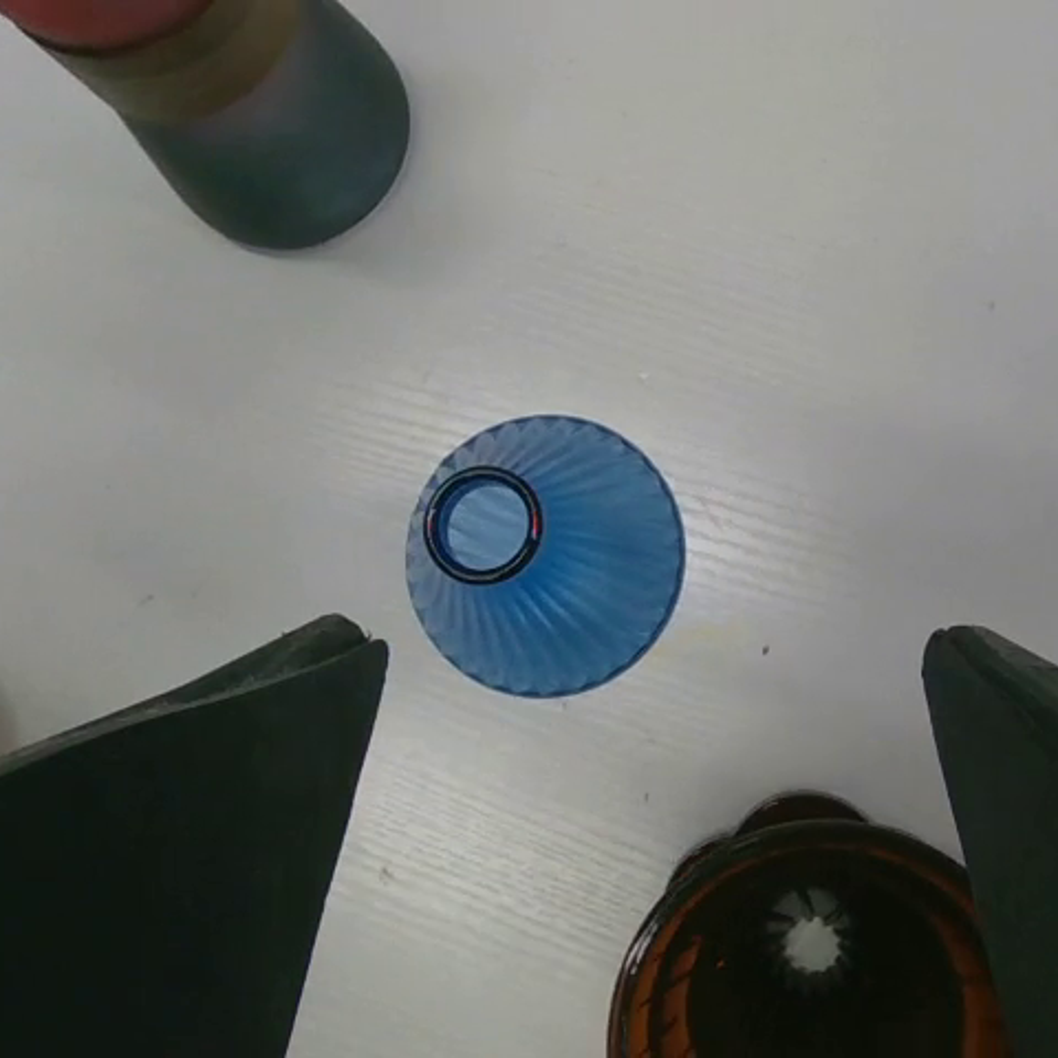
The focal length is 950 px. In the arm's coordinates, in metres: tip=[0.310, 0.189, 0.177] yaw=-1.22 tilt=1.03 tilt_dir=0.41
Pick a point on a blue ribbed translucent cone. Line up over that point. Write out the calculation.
Blue ribbed translucent cone: at (541, 633)
Going straight down, the gripper lands at: (706, 656)
Error right in the picture ≈ -0.054 m
Error up in the picture ≈ 0.007 m
Picture right, in the arm's axes = (cos(yaw), sin(yaw)) = (cos(-1.22), sin(-1.22)) = (0.344, -0.939)
Picture up, in the arm's axes = (-sin(yaw), cos(yaw)) = (0.939, 0.344)
Move = error right × picture right + error up × picture up = -0.054 × (0.344, -0.939) + 0.007 × (0.939, 0.344) = (-0.012, 0.053) m
Target = tip + move = (0.310, 0.189) + (-0.012, 0.053) = (0.298, 0.242) m
Length of the move = √((-0.012)² + 0.053²) = 0.054 m
Already lined up (within 0.02 m)? 0.054 ≥ 0.02, so no
